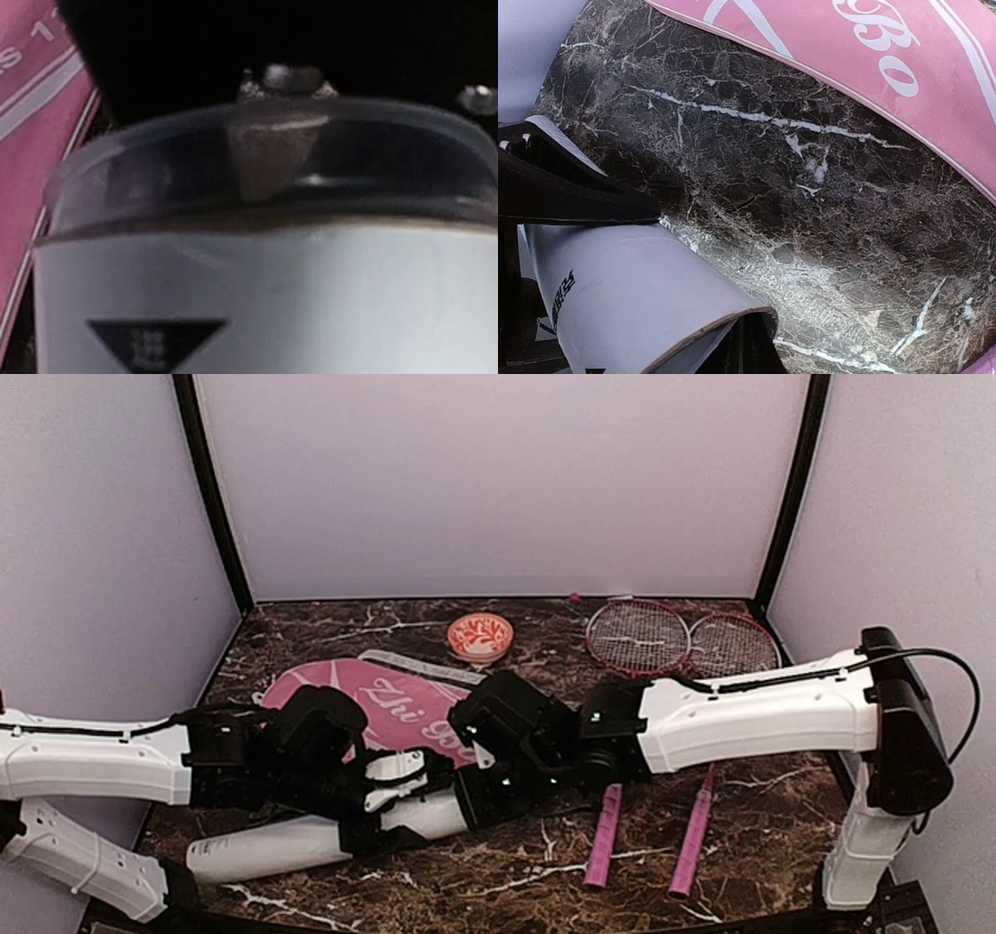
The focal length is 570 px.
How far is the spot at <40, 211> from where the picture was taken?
Seen from the camera, the spot at <40, 211> lies at a depth of 24 cm.
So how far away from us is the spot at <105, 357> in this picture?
The estimated depth of the spot at <105, 357> from the camera is 5 cm.
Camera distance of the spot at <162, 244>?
Seen from the camera, the spot at <162, 244> lies at a depth of 5 cm.
